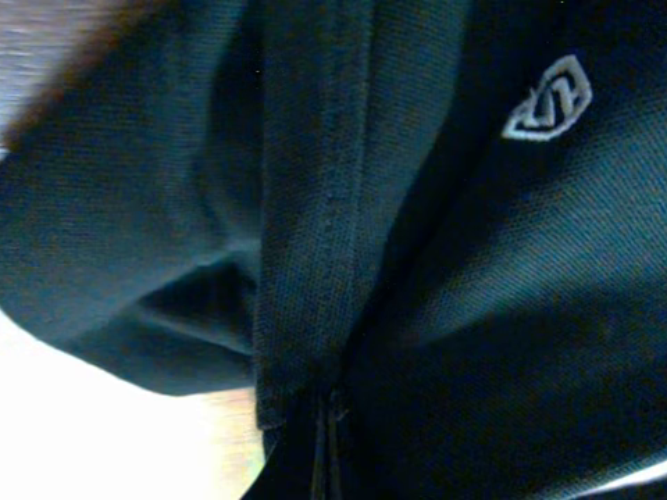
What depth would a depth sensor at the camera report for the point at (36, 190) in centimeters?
11.4 centimeters
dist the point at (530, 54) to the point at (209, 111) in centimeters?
8.3 centimeters
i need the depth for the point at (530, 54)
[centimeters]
11.6 centimeters
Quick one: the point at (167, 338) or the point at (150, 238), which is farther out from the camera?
The point at (167, 338)
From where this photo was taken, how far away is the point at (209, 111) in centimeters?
10.9 centimeters
